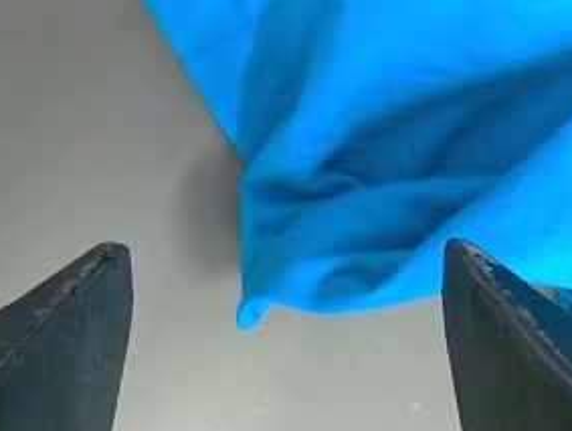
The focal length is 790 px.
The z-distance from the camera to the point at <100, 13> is 19.2 centimeters.
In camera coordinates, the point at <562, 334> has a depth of 9.9 centimeters.
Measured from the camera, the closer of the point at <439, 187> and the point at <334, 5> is the point at <334, 5>.
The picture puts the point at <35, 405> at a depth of 9.6 centimeters.
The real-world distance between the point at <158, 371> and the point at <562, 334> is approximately 15.0 centimeters.
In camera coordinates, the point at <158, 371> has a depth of 22.8 centimeters.
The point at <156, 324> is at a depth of 22.3 centimeters.
